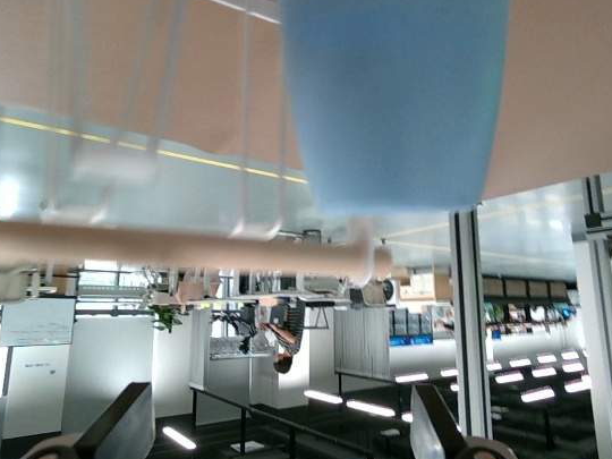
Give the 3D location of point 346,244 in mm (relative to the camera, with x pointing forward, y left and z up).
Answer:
(207, -19, -7)

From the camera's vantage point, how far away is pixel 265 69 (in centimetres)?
34.8

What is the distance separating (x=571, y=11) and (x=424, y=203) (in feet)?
0.681

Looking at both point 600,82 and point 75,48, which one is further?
point 600,82

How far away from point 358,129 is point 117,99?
11.64 inches

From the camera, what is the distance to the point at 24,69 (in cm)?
34.2

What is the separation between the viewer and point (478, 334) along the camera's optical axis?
2.516 feet

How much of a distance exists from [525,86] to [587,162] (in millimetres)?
280

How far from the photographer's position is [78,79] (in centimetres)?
35.9

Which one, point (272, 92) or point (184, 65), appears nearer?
point (184, 65)

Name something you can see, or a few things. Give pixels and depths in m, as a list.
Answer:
- light-blue cup [394, 75]: 0.172 m
- rack [247, 109]: 0.418 m

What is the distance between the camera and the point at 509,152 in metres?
0.545

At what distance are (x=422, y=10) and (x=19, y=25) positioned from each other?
10.52 inches

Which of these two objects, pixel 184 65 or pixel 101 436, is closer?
pixel 101 436

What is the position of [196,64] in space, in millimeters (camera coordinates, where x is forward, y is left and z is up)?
(338, 84, 128)

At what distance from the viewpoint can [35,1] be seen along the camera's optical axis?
26.6cm

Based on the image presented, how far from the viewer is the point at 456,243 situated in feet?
2.822

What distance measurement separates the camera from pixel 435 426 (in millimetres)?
120
